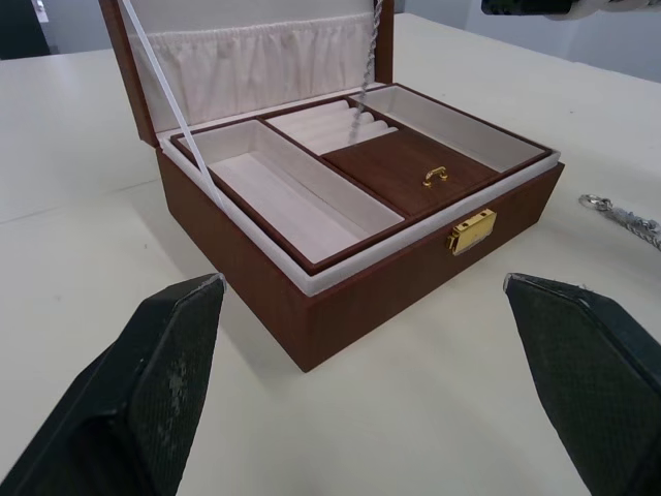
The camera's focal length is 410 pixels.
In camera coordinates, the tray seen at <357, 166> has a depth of 253 mm.
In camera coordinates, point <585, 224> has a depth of 316 mm.
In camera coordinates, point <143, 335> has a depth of 65 mm.
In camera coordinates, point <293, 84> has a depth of 345 mm.
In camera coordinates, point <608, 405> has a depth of 65 mm.
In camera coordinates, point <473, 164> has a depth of 259 mm.
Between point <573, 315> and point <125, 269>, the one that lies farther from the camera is point <125, 269>.
